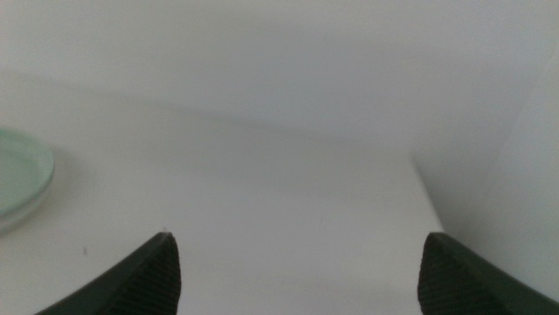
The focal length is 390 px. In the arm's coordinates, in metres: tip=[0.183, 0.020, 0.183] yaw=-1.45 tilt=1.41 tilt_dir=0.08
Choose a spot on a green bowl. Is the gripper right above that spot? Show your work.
Green bowl: pixel (19, 176)
Where the gripper would land: below the picture
Error right in the picture ≈ -0.235 m
Error up in the picture ≈ 0.249 m
Picture right, in the arm's axes = (cos(yaw), sin(yaw)) = (cos(-1.45), sin(-1.45)) = (0.121, -0.993)
Picture up, in the arm's axes = (-sin(yaw), cos(yaw)) = (0.993, 0.121)
Move = error right · picture right + error up · picture up = -0.235 · (0.121, -0.993) + 0.249 · (0.993, 0.121) = (0.219, 0.263) m
New position = tip + move = (0.183, 0.020) + (0.219, 0.263) = (0.402, 0.283) m
Length of the move = √(0.219² + 0.263²) = 0.342 m
Lined up (within 0.02 m)? 0.342 ≥ 0.02, so no
